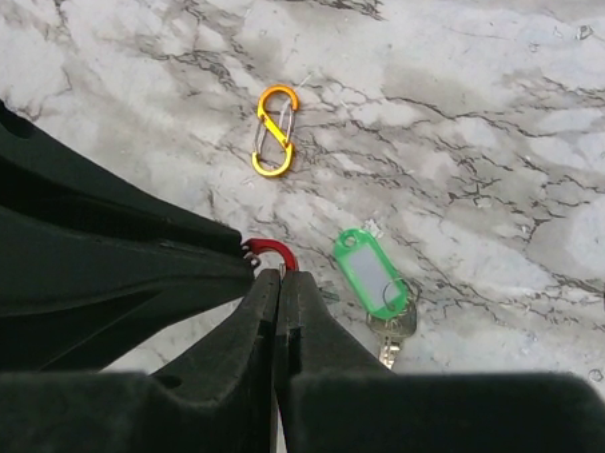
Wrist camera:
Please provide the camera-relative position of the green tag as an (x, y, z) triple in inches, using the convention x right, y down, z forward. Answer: [1.3, 1.3, 10.3]
